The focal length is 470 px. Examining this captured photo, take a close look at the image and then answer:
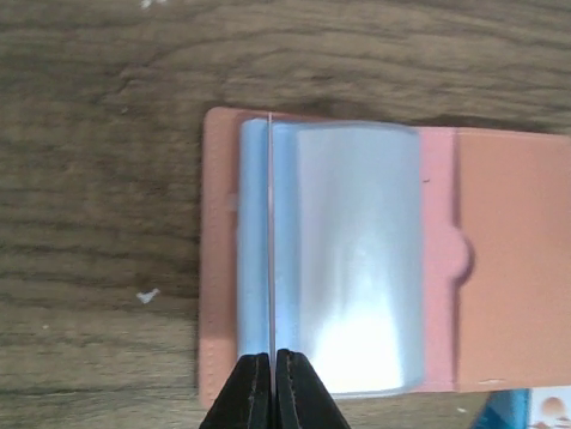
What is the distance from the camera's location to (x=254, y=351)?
0.524 ft

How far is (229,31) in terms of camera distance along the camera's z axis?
0.175 meters

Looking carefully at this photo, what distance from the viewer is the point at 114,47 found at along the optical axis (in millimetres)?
162

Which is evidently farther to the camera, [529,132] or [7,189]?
[529,132]

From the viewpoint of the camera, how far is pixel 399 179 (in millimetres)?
173

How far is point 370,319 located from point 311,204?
0.045 metres

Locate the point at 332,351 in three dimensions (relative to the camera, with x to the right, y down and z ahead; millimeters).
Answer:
(16, 46, 160)

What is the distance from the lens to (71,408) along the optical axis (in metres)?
0.151

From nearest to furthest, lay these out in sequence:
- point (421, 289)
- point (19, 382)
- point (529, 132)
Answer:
point (19, 382) < point (421, 289) < point (529, 132)

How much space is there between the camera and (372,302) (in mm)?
164

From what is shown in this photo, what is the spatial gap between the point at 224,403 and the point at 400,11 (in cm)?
18.1

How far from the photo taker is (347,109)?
187 mm

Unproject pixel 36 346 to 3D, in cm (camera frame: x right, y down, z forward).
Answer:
(-8.1, 4.3, 14.9)

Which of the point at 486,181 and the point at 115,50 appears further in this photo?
the point at 486,181

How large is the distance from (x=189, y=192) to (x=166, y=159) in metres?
0.014

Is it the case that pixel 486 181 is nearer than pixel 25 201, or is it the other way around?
pixel 25 201

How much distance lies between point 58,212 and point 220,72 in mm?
76

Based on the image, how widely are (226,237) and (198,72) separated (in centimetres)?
6.2

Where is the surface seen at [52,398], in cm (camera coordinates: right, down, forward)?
(-7.6, 6.0, 14.9)

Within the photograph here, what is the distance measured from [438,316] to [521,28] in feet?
0.454

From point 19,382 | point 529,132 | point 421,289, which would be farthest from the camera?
point 529,132

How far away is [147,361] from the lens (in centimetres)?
15.9

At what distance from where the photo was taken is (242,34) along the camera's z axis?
0.580ft
